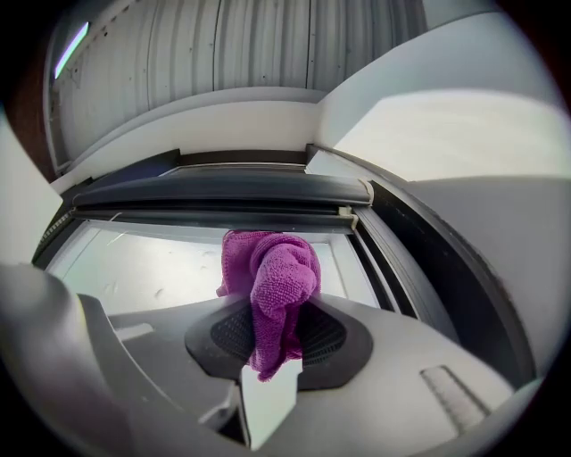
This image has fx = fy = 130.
Nearer to camera: the cloth located at column 272, row 286, or the spot at column 368, row 285?
The cloth located at column 272, row 286.
Report the depth value at the spot at column 234, row 204. Roughly is fine.
7 inches.
how far the spot at column 233, row 337 from the spot at column 234, row 204
Roughly is fine.
6 inches.
Any idea how far the spot at column 326, row 318 is from the spot at column 202, row 120? Roughly is fine.
42 inches.
